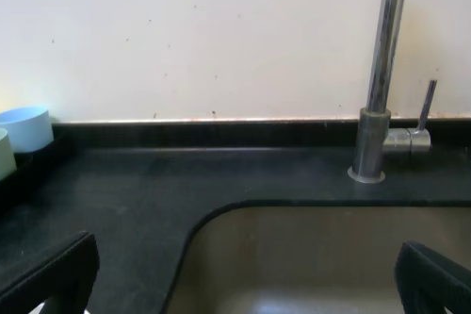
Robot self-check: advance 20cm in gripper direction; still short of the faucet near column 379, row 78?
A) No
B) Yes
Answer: B
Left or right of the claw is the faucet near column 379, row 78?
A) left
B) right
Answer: B
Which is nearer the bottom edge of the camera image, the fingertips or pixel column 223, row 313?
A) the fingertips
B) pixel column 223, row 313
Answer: B
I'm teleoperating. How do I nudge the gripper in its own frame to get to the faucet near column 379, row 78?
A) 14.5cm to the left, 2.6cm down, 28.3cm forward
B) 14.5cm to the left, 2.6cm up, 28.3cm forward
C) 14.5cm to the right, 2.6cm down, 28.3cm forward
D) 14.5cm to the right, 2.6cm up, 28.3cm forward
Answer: C
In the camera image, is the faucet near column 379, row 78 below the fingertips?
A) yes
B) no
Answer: B
